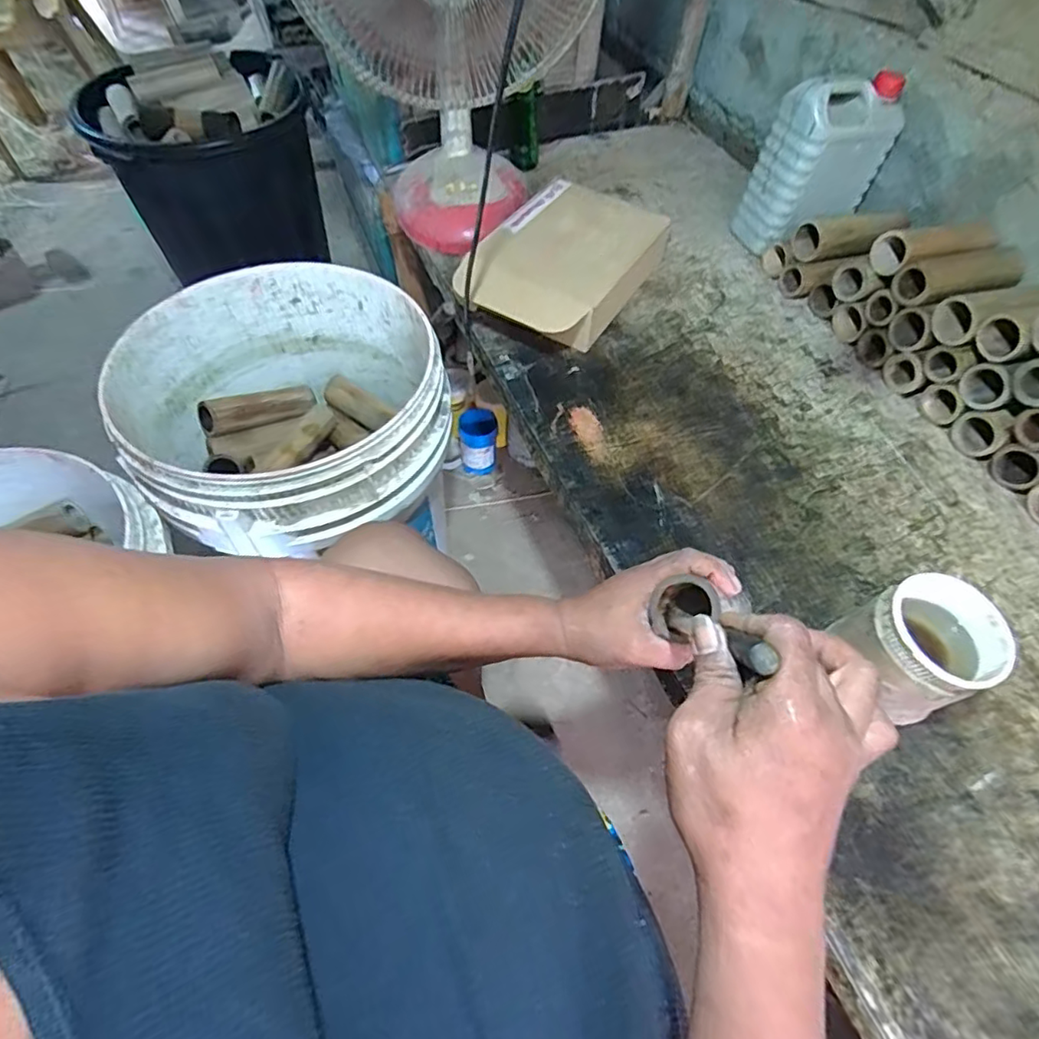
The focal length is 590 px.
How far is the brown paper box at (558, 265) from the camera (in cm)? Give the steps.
Endpoints: (493, 230), (638, 290)
True size ~ 23.0 cm
Size in pixels = sqrt((638 - 493)**2 + (290 - 230)**2) = 157 px
Depth = focal length * true size / size in pixels = 590 * 23.0 / 157 = 86.4 cm
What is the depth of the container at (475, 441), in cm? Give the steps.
Endpoints: (477, 407), (477, 475)
True size ~ 15.6 cm
Size in pixels = 475 - 407 = 68 px
Depth = focal length * true size / size in pixels = 590 * 15.6 / 68 = 135.4 cm
